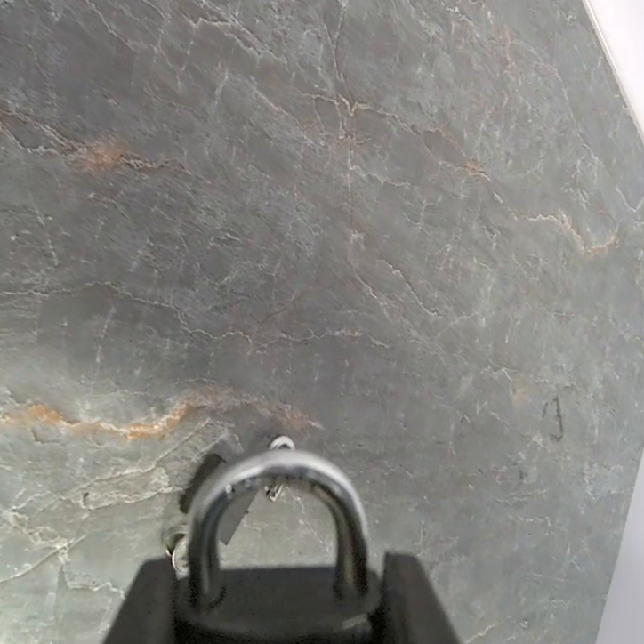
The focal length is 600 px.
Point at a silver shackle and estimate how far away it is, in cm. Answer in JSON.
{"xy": [283, 466], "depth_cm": 8.6}
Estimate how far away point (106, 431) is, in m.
0.25
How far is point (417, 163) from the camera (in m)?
0.38
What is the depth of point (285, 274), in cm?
31.3
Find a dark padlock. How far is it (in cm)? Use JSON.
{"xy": [277, 629], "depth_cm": 8.0}
